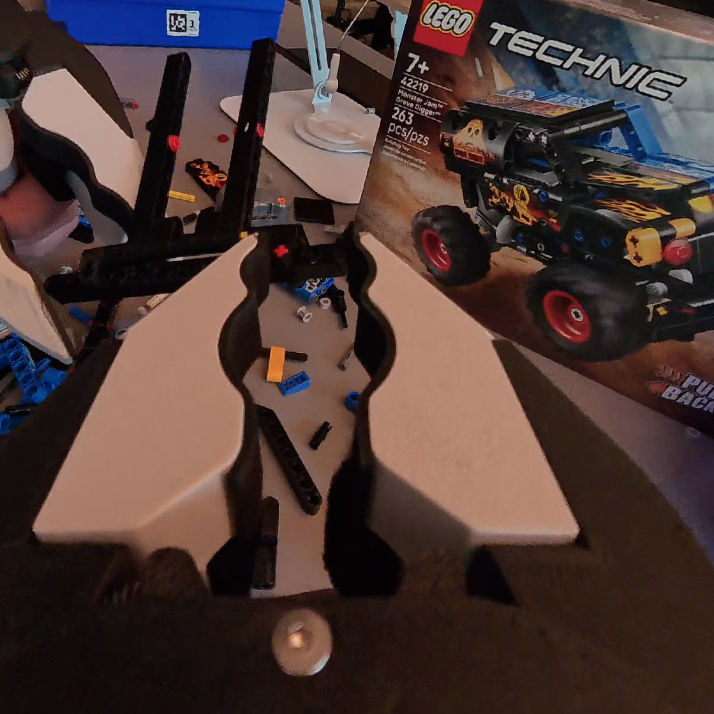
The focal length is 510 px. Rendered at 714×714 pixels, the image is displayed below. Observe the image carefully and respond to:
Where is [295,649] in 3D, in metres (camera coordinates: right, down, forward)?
(-0.007, 0.028, 0.056)

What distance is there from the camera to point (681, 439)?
1.084 ft

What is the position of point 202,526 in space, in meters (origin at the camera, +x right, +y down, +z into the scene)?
(-0.022, 0.022, 0.071)

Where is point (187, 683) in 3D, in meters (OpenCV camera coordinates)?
(-0.016, 0.029, 0.050)

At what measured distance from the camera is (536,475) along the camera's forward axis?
7.6 cm

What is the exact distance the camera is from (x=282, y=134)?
0.479 metres

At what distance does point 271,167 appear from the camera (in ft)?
1.454

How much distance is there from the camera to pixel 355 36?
9.090 ft

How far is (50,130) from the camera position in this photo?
16.6 cm

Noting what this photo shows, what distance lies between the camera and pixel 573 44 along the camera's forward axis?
0.767 ft

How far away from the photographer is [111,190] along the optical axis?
16.7cm

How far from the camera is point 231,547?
0.715 ft
